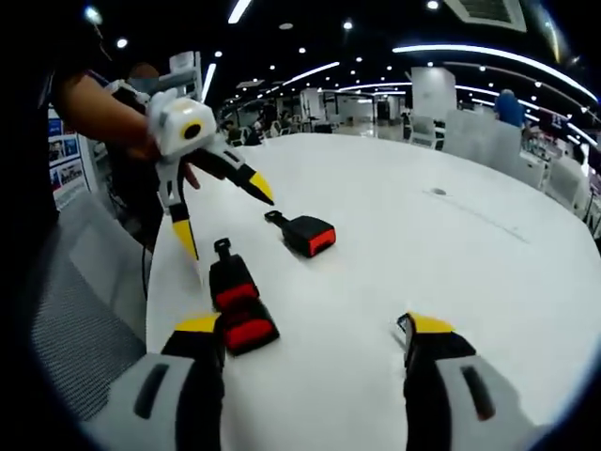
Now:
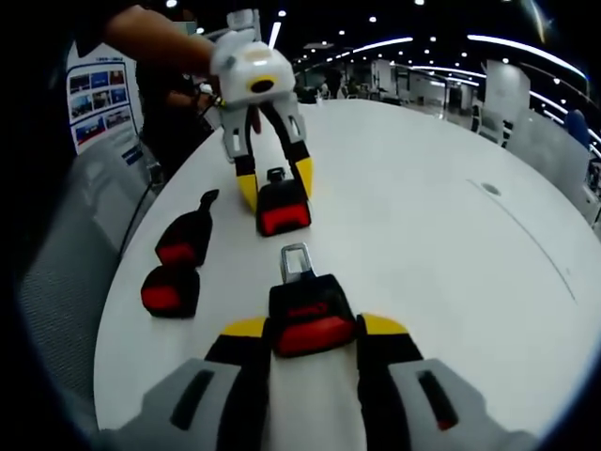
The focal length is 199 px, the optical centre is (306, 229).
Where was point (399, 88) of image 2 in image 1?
[328, 113]
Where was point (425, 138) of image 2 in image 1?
[374, 162]
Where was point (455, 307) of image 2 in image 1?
[442, 270]
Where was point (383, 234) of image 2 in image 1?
[380, 243]
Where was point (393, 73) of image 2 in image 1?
[322, 99]
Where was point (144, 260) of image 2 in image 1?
[181, 315]
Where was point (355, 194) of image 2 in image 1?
[346, 221]
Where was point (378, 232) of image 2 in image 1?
[376, 242]
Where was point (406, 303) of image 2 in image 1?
[414, 277]
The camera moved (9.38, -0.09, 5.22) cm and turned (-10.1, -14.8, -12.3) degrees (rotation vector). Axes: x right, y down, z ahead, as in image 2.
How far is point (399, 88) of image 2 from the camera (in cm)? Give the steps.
Match in image 1: (328, 113)
Lens distortion: too large to triangulate
Depth by eye ≈ 419.8 cm
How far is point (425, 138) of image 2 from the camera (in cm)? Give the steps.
Match in image 1: (374, 162)
Lens distortion: too large to triangulate
Depth by eye ≈ 44.0 cm
